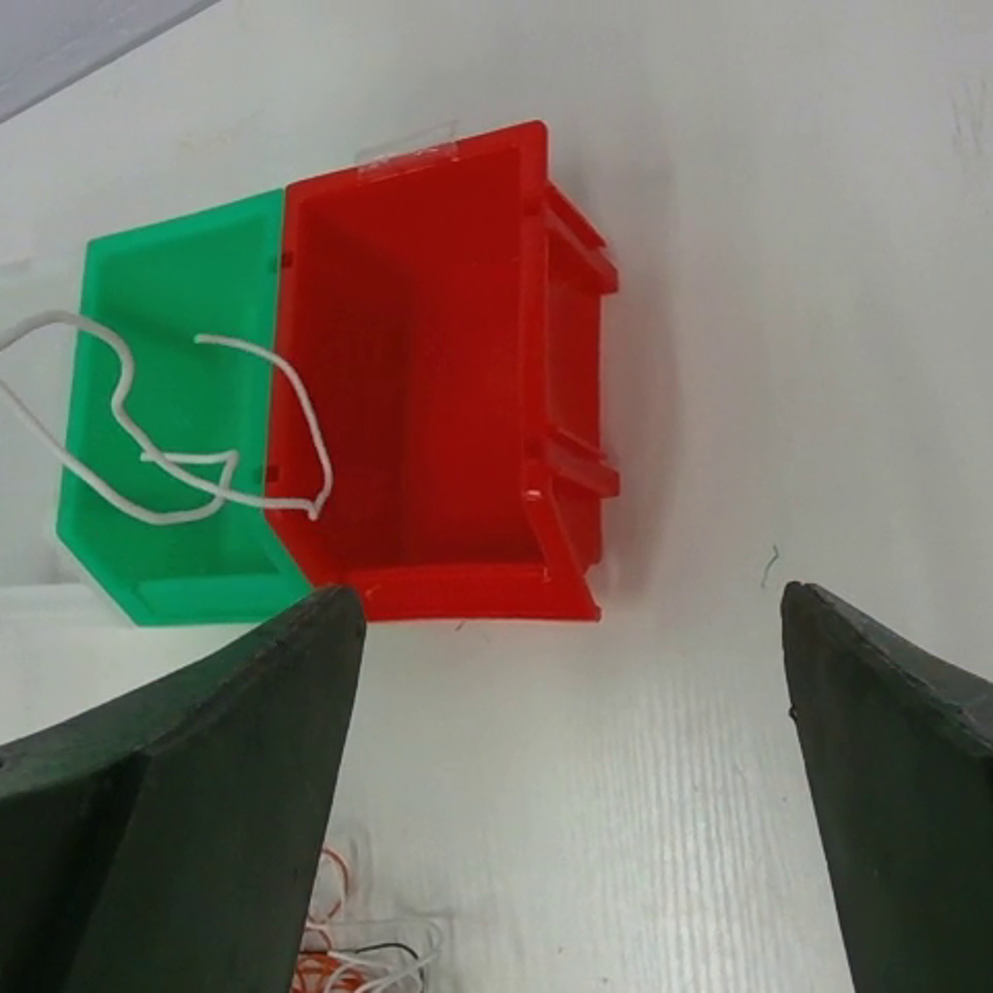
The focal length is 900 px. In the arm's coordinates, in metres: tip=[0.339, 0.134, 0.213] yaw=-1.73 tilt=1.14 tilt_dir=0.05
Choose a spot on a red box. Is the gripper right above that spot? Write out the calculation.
Red box: pixel (447, 274)
Where the gripper would land: (805, 646)
Gap right in the image ≈ -0.154 m
Gap up in the image ≈ 0.175 m
Image right, in the arm's axes = (cos(yaw), sin(yaw)) = (cos(-1.73), sin(-1.73)) = (-0.159, -0.987)
Image up, in the arm's axes = (-sin(yaw), cos(yaw)) = (0.987, -0.159)
Move = gap right · image right + gap up · image up = -0.154 · (-0.159, -0.987) + 0.175 · (0.987, -0.159) = (0.197, 0.124) m
Goal = tip + move = (0.339, 0.134) + (0.197, 0.124) = (0.536, 0.258) m
Distance to move = √(0.197² + 0.124²) = 0.233 m
Lined up (within 0.02 m)? 0.233 ≥ 0.02, so no
